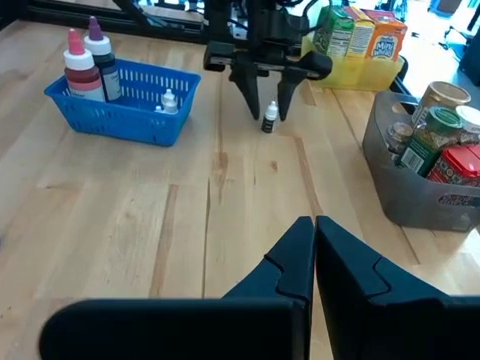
The camera sees the basket at pixel x=125, y=119 at a depth of 15 inches.
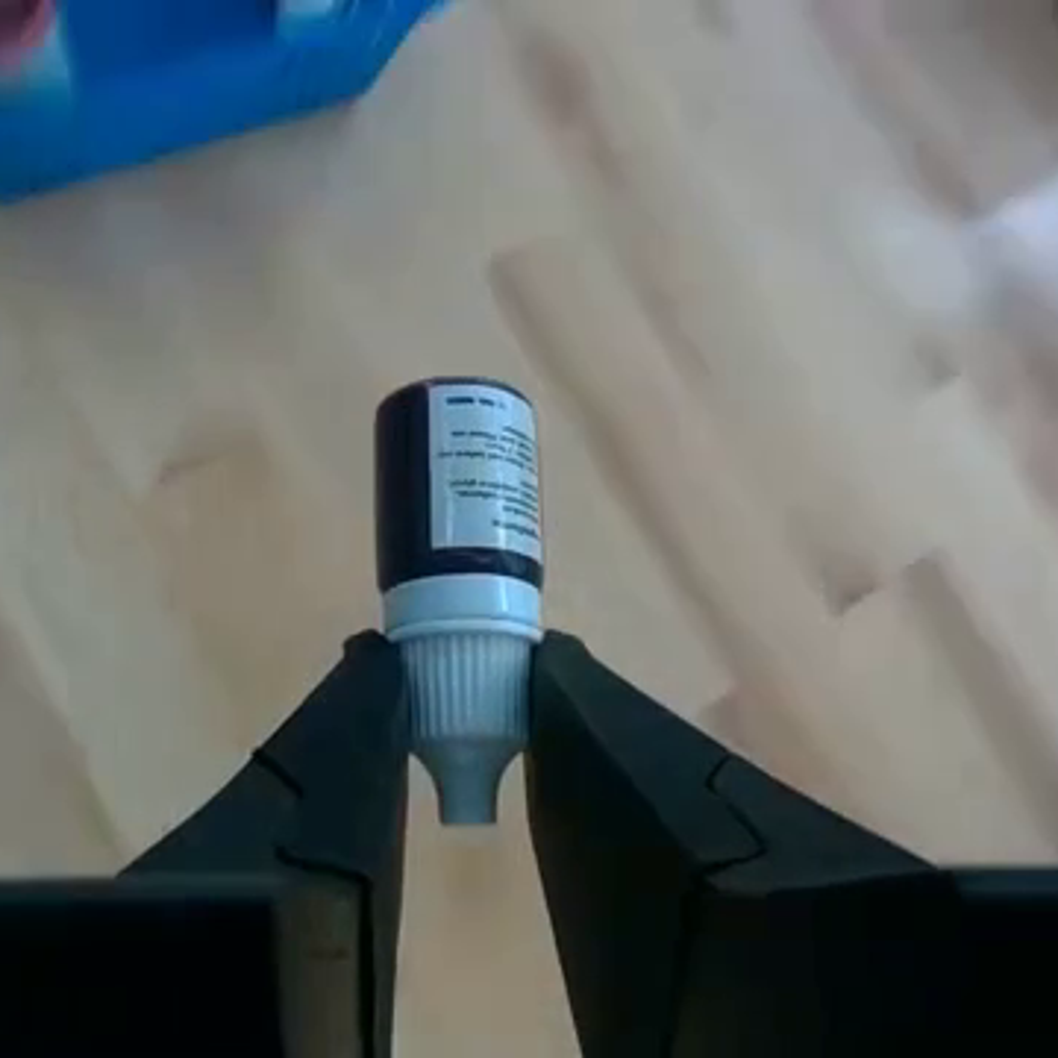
The camera sees the small bottle at pixel x=459, y=436 at a depth of 4 inches.
